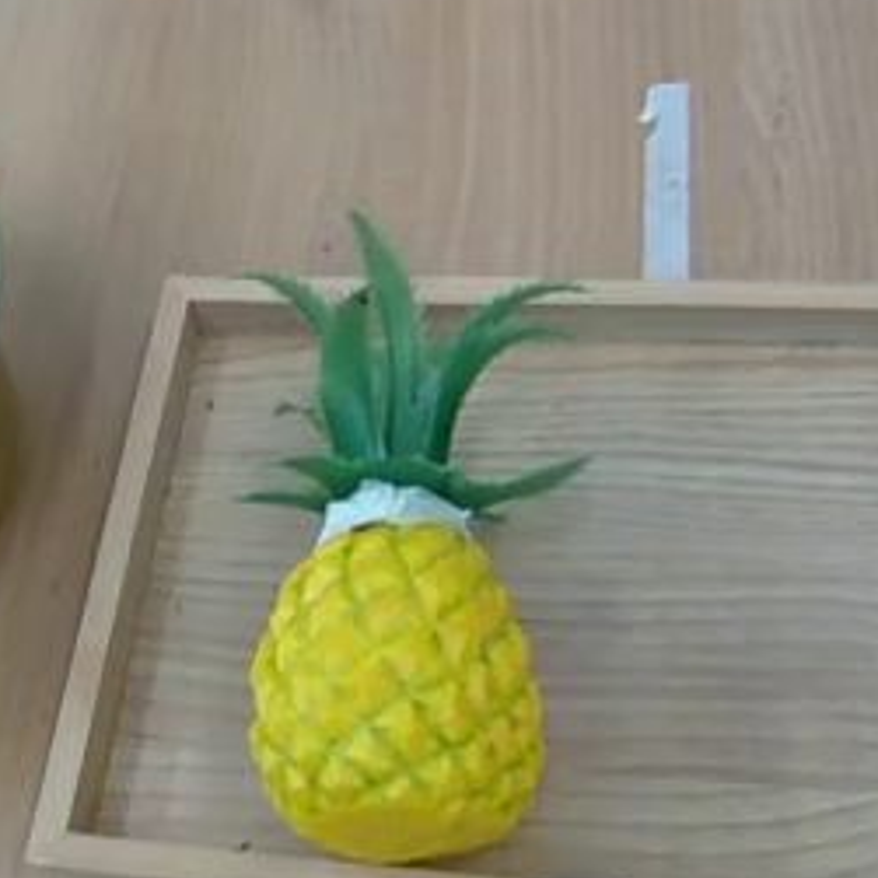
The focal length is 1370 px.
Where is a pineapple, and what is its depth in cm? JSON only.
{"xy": [393, 690], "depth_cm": 25.0}
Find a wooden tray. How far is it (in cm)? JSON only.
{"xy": [774, 610], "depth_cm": 30.6}
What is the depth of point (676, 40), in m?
0.402
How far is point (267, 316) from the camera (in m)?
0.359
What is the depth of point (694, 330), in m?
0.336
